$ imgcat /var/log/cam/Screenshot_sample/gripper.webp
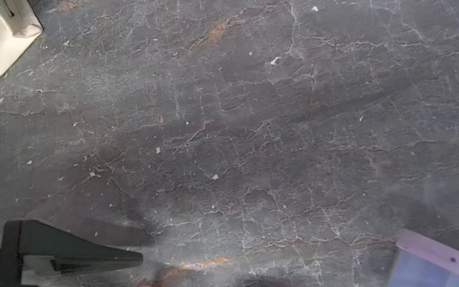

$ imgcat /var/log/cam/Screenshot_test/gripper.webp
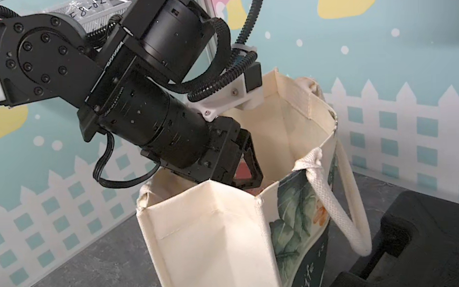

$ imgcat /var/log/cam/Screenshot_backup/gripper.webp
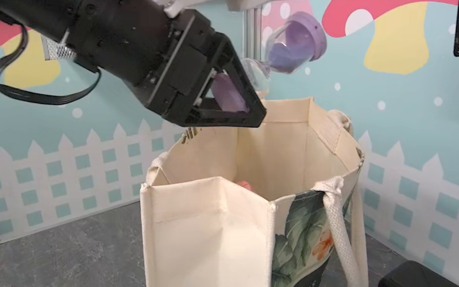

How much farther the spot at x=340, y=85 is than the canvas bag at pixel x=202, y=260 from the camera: fifteen inches.
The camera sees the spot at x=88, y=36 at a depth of eight inches.
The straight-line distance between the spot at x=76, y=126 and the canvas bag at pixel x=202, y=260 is twenty inches.
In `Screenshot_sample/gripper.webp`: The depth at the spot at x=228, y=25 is eleven inches.
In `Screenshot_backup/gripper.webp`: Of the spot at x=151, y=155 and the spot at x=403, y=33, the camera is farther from the spot at x=151, y=155.
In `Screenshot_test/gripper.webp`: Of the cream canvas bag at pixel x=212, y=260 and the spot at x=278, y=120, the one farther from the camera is the spot at x=278, y=120.
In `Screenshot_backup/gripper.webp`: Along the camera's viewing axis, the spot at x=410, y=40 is twenty-two inches out.
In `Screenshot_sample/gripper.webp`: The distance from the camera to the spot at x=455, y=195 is nine inches.
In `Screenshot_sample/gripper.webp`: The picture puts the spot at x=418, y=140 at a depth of nine inches.
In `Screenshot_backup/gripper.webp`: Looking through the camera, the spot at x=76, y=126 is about twenty-seven inches away.
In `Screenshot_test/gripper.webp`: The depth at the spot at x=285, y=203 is eleven inches.
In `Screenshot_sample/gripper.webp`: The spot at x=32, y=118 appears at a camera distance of twelve inches.
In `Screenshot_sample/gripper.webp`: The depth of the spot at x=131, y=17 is twelve inches.
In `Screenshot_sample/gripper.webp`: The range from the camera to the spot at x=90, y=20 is twelve inches.
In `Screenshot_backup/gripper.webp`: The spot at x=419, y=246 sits twenty-four inches from the camera.
